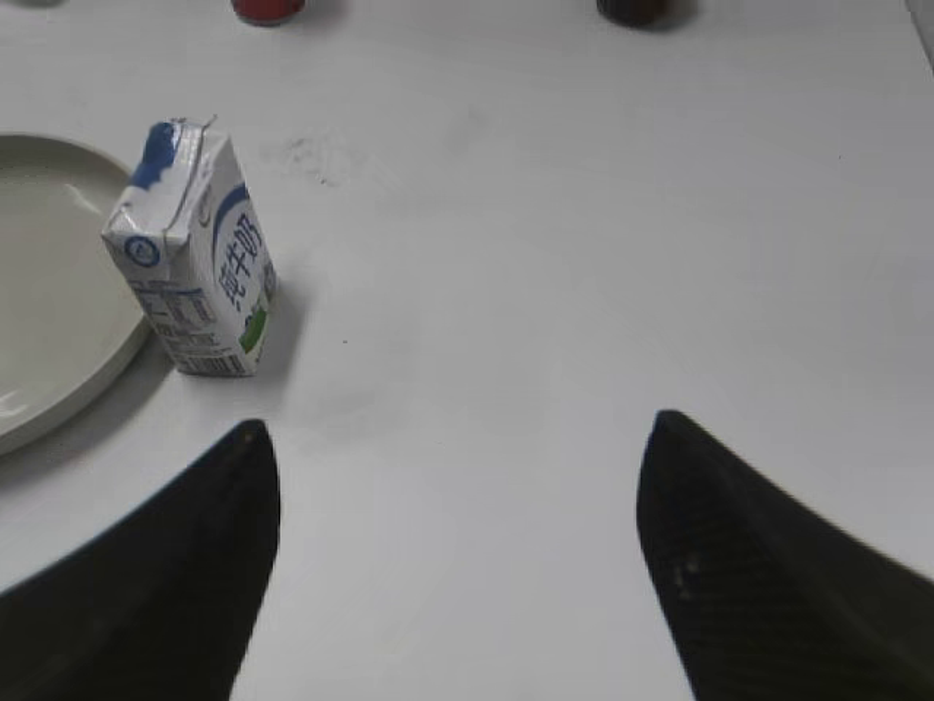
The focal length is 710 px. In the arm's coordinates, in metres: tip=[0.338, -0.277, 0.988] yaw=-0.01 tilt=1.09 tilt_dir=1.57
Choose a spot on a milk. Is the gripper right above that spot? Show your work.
Milk: pixel (194, 253)
Spot straight below the gripper: (465, 698)
Gap right in the picture ≈ -0.095 m
Gap up in the picture ≈ 0.126 m
Picture right, in the arm's axes = (cos(yaw), sin(yaw)) = (cos(-0.01), sin(-0.01)) = (1.000, -0.010)
Picture up, in the arm's axes = (-sin(yaw), cos(yaw)) = (0.010, 1.000)
Move = gap right · picture right + gap up · picture up = -0.095 · (1.000, -0.010) + 0.126 · (0.010, 1.000) = (-0.094, 0.127) m
Target = tip + move = (0.338, -0.277) + (-0.094, 0.127) = (0.244, -0.150) m
Distance to move = √((-0.094)² + 0.127²) = 0.158 m
Lined up (within 0.02 m)? 0.158 ≥ 0.02, so no
